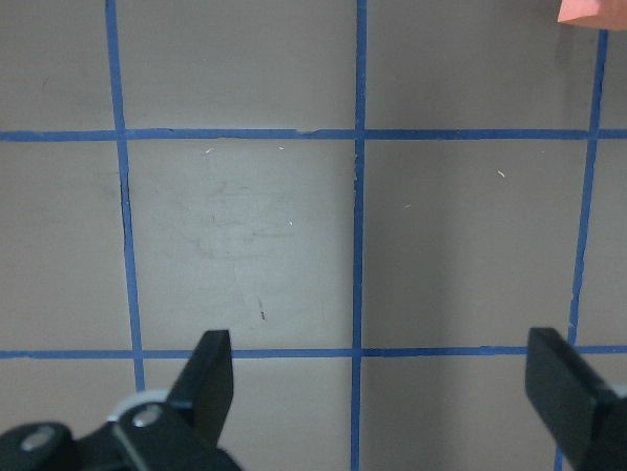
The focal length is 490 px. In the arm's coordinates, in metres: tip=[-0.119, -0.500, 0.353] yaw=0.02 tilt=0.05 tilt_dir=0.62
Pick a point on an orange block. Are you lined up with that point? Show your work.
Orange block: pixel (619, 8)
Spot straight below the gripper: (347, 194)
Error right in the picture ≈ 0.232 m
Error up in the picture ≈ 0.163 m
Picture right, in the arm's axes = (cos(yaw), sin(yaw)) = (cos(0.02), sin(0.02)) = (1.000, 0.020)
Picture up, in the arm's axes = (-sin(yaw), cos(yaw)) = (-0.020, 1.000)
Move = error right · picture right + error up · picture up = 0.232 · (1.000, 0.020) + 0.163 · (-0.020, 1.000) = (0.229, 0.168) m
New position = tip + move = (-0.119, -0.500) + (0.229, 0.168) = (0.110, -0.332) m
Length of the move = √(0.229² + 0.168²) = 0.284 m
Lined up (within 0.02 m)? 0.284 ≥ 0.02, so no
